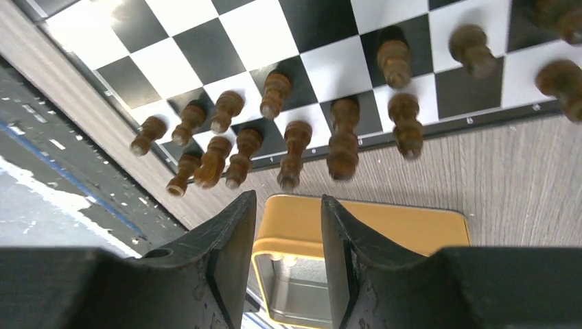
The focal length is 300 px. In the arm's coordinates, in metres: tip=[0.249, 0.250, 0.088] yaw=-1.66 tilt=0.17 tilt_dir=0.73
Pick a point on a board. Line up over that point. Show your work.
Board: pixel (163, 53)
Spot straight below the gripper: (291, 173)
Offset right in the image ≈ -0.079 m
Offset up in the image ≈ 0.046 m
Image right, in the arm's axes = (cos(yaw), sin(yaw)) = (cos(-1.66), sin(-1.66)) = (-0.089, -0.996)
Image up, in the arm's axes = (-sin(yaw), cos(yaw)) = (0.996, -0.089)
Move = offset right × image right + offset up × image up = -0.079 × (-0.089, -0.996) + 0.046 × (0.996, -0.089) = (0.053, 0.075) m
Goal = tip + move = (0.249, 0.250) + (0.053, 0.075) = (0.302, 0.325) m
Distance to move = √(0.053² + 0.075²) = 0.092 m
Already lined up (within 0.02 m)? 0.092 ≥ 0.02, so no
